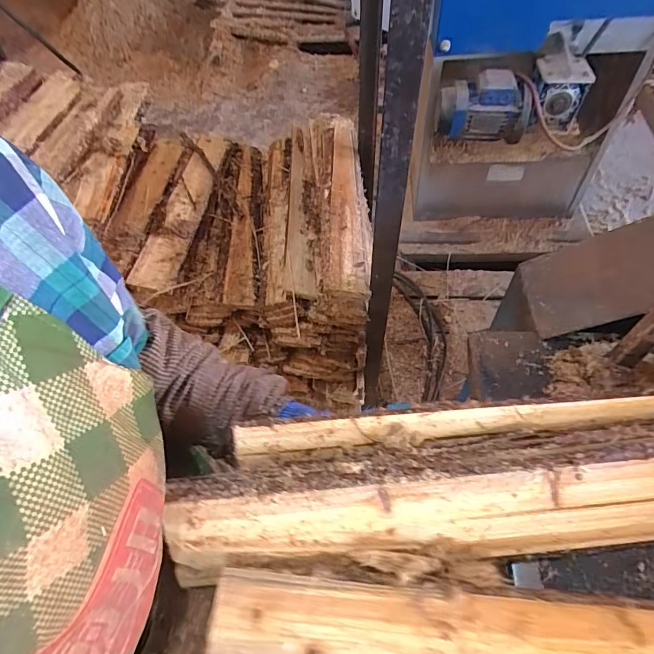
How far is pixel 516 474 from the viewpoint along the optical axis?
1.107ft

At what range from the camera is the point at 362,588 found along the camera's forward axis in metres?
0.33

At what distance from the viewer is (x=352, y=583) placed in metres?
0.34

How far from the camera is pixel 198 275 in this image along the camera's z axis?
839 millimetres

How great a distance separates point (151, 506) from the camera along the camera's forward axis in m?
0.27

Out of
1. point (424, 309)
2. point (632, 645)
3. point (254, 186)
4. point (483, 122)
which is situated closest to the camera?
point (632, 645)

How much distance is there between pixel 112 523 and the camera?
23.2cm

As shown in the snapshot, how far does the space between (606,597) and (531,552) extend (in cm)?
5.8

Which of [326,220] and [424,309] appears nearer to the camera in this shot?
[326,220]

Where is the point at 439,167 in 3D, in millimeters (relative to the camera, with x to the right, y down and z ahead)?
(403, -572, 1526)

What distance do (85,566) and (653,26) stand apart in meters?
1.49

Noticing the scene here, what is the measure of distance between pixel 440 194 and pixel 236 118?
1512mm

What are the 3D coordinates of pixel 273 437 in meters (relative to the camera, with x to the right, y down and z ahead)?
(-0.046, 0.096, 0.368)

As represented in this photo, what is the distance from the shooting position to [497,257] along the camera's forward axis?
162.9 centimetres

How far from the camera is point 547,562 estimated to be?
14.84 inches

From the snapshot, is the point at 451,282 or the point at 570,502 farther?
the point at 451,282

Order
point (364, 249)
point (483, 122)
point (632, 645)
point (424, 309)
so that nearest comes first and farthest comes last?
point (632, 645) → point (364, 249) → point (483, 122) → point (424, 309)

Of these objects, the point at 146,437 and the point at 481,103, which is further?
the point at 481,103

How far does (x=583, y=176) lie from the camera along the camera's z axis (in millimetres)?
1471

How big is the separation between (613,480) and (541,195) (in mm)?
1457

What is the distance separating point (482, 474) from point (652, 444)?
14.3cm

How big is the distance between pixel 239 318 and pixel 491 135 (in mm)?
869

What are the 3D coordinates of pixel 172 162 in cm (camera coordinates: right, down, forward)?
(-36.4, -38.8, 100.1)
